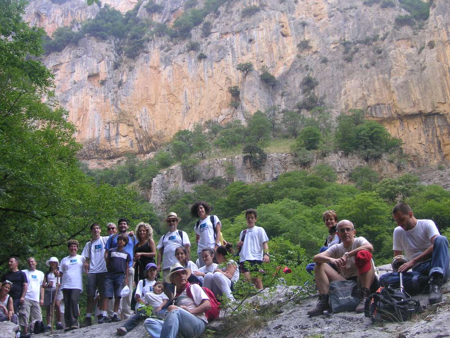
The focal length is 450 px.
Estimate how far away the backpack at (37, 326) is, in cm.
688.3
